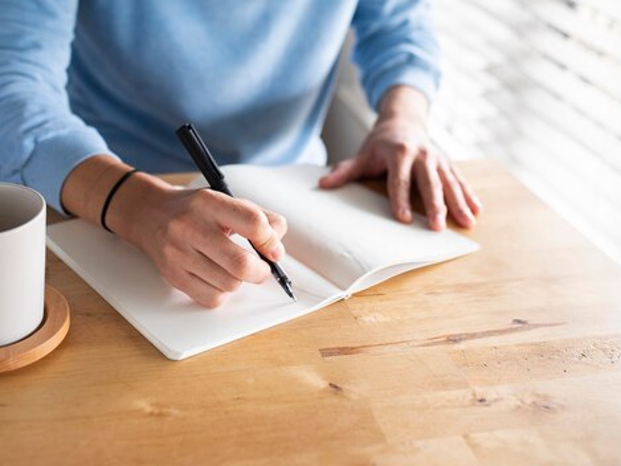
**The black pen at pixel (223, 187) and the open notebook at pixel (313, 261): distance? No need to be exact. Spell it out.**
Eighty-one millimetres

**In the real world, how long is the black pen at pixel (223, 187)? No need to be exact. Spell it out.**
One hundred forty-one millimetres

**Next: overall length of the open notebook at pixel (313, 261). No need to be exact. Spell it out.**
Two hundred sixty-five millimetres

